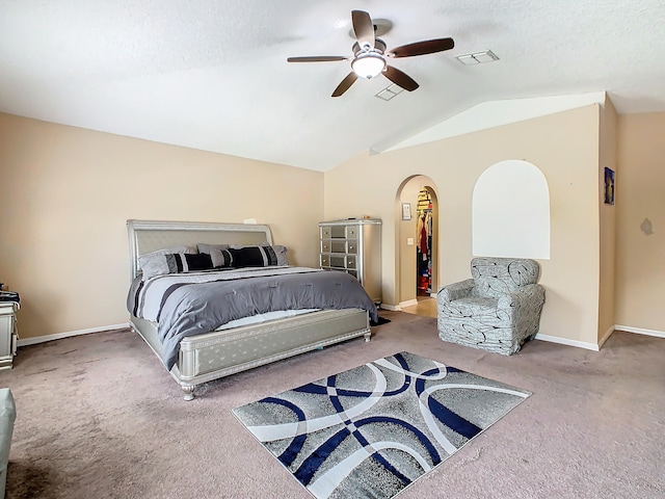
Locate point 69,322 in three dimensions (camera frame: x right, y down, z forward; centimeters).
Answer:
(-331, 92, 414)

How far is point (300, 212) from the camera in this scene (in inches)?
254

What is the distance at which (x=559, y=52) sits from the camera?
3.10 m

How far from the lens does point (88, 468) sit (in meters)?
1.84

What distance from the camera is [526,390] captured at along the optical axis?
2.74 meters

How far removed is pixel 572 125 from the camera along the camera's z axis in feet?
12.6

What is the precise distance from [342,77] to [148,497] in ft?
12.7

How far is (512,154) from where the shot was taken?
4.33 metres

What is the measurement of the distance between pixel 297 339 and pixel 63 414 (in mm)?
1878

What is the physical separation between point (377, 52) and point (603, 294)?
3.74m

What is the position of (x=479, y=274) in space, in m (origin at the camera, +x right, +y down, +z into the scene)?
(1.95, 0.34, 4.38)

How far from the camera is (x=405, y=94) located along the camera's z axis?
4.14 meters

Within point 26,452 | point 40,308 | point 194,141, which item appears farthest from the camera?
point 194,141

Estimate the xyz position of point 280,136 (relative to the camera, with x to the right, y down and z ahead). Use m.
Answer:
(-0.80, -1.71, 5.01)

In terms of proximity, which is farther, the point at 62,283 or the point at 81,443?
the point at 62,283

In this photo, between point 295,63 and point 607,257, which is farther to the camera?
point 607,257

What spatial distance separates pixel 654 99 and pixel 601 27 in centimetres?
208

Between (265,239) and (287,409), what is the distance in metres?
3.72

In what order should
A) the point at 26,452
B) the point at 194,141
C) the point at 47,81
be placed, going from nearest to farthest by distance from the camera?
the point at 26,452, the point at 47,81, the point at 194,141

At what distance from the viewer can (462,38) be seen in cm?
303

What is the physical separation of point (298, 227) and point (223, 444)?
467 cm

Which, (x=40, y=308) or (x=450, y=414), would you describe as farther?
(x=40, y=308)

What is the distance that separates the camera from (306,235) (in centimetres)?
652
